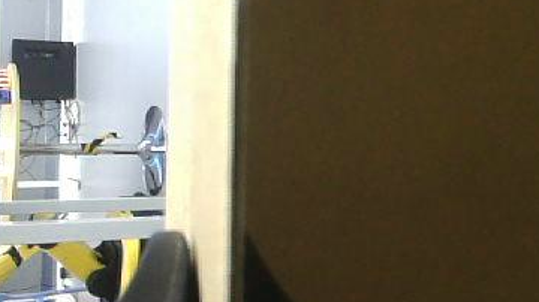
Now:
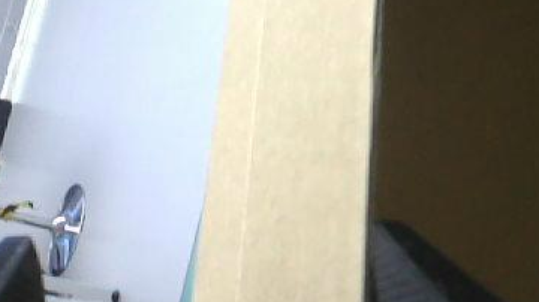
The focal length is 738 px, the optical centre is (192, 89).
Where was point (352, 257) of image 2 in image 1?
moved
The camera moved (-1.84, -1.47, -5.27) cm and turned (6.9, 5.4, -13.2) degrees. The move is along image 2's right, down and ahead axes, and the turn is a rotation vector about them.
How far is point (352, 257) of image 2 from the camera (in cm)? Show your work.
Same point in image 1: it moved, so can't triangulate
Depth ≈ 10.6 cm
